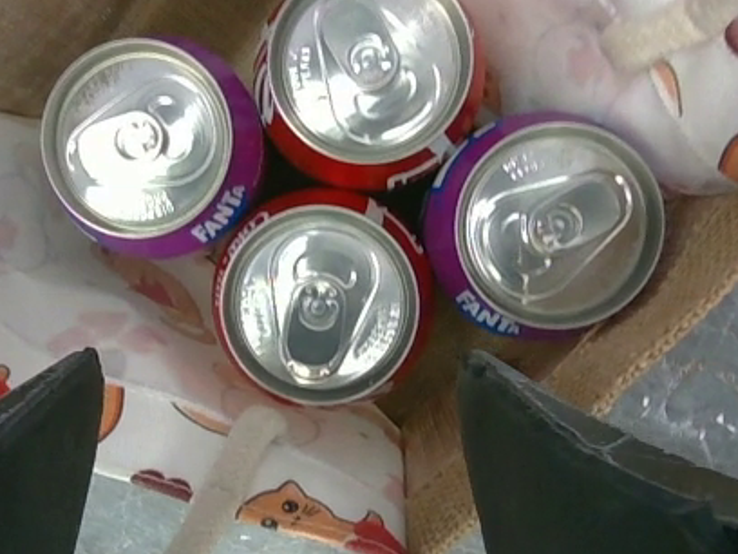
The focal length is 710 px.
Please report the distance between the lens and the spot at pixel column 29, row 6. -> Roughly 19.5 cm.
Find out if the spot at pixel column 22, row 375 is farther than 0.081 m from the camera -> yes
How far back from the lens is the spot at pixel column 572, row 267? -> I'd estimate 19.3 cm.
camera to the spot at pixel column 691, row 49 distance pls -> The depth is 16.8 cm.
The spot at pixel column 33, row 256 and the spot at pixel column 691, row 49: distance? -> They're about 18.8 cm apart.
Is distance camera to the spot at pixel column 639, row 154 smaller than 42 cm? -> yes
